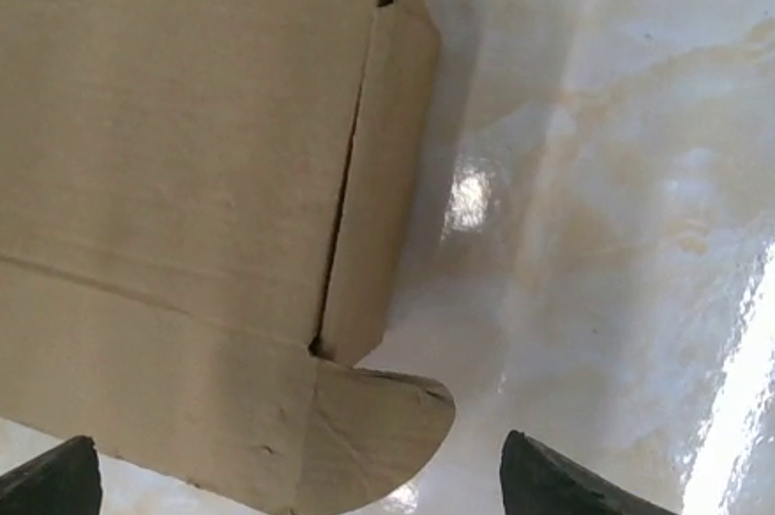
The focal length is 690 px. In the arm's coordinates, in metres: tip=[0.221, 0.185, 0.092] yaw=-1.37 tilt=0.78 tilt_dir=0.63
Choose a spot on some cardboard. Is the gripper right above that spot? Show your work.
Cardboard: at (126, 154)
Spot straight below the gripper: (346, 416)
Gap right in the image ≈ -0.060 m
Gap up in the image ≈ 0.065 m
Image right, in the arm's axes = (cos(yaw), sin(yaw)) = (cos(-1.37), sin(-1.37)) = (0.199, -0.980)
Image up, in the arm's axes = (-sin(yaw), cos(yaw)) = (0.980, 0.199)
Move = gap right × image right + gap up × image up = -0.060 × (0.199, -0.980) + 0.065 × (0.980, 0.199) = (0.052, 0.072) m
New position = tip + move = (0.221, 0.185) + (0.052, 0.072) = (0.273, 0.257) m
Length of the move = √(0.052² + 0.072²) = 0.089 m
Lined up (within 0.02 m)? 0.089 ≥ 0.02, so no
